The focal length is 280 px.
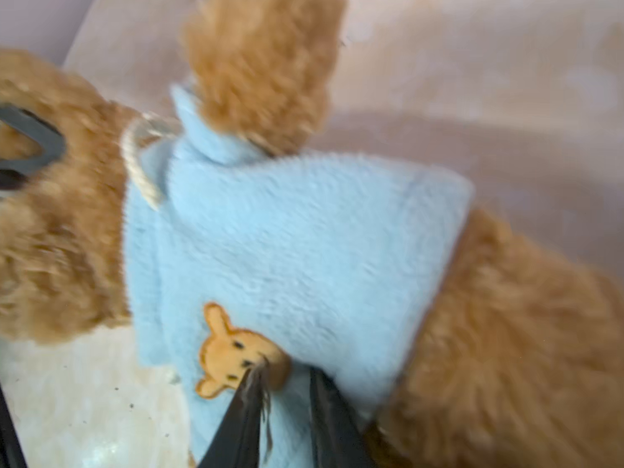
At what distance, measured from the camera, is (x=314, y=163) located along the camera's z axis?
0.240ft

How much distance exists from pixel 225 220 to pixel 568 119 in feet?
0.524

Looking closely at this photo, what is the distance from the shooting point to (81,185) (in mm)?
108

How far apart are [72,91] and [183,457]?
20.5 centimetres

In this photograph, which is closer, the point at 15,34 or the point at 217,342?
the point at 217,342

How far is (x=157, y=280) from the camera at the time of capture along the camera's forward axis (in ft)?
0.316

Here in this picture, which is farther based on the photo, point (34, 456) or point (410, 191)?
point (34, 456)

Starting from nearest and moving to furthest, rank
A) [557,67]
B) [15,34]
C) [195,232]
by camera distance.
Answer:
[195,232]
[557,67]
[15,34]

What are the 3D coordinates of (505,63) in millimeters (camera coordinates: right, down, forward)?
(100, -84, 155)

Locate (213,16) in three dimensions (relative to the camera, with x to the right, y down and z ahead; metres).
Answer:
(-0.026, -0.053, 0.068)

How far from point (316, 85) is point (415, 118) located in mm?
114

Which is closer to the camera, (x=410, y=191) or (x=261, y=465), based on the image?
(x=410, y=191)

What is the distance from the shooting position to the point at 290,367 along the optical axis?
8.5cm

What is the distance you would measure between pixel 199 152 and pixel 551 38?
180 mm

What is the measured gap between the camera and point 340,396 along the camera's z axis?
8.0 cm

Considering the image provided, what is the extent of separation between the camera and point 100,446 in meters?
0.211

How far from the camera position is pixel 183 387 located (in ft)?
0.333

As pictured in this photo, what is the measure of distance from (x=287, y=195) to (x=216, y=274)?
3.4cm

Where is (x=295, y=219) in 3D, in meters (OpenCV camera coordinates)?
(-0.005, -0.004, 0.075)

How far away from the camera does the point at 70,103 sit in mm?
107

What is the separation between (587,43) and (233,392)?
0.209 metres

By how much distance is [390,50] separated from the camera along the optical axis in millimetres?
183

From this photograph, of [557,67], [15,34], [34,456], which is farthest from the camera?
[15,34]
